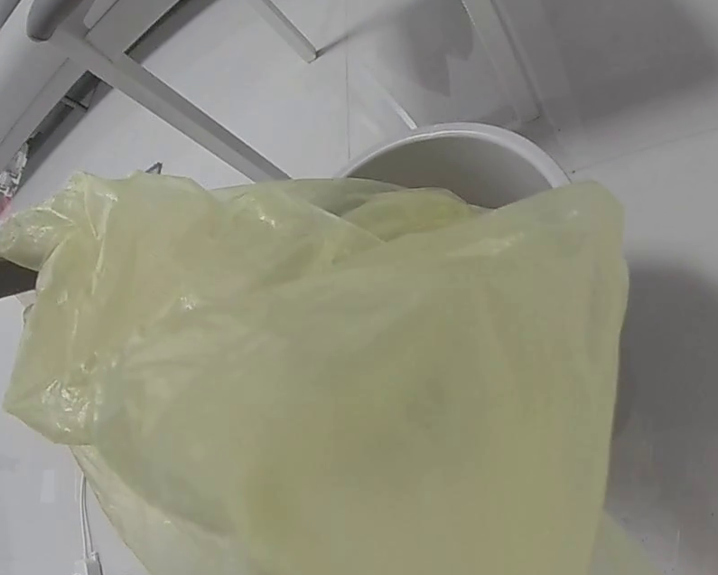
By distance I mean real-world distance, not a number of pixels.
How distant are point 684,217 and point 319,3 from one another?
34.63 inches

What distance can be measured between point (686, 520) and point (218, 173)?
939mm

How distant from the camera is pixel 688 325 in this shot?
37.3 centimetres

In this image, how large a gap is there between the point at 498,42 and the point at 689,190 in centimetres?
25.6

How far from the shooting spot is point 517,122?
564 millimetres

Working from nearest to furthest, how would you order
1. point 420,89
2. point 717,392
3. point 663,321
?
point 717,392
point 663,321
point 420,89

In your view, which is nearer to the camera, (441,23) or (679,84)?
(679,84)

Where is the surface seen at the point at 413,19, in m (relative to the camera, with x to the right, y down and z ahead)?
(0.075, -0.462, 0.760)

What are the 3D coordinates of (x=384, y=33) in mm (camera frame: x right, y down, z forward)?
(28, -444, 787)

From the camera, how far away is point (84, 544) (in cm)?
85.6

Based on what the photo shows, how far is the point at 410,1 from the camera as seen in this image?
0.785 m

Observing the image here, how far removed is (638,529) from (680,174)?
1.217 ft

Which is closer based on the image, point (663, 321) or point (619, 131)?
point (663, 321)

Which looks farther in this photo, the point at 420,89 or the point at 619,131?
the point at 420,89

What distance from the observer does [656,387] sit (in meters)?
0.374

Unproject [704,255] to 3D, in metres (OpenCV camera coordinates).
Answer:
(0.337, -0.041, 0.382)

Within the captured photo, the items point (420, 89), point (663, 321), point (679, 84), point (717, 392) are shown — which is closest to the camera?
point (717, 392)

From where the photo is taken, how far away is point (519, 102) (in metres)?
0.531

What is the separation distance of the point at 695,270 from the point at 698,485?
0.211 m

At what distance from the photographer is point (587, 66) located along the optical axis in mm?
532

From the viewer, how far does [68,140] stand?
1689 millimetres

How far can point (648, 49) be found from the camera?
0.489 m

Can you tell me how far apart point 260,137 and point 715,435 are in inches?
33.67
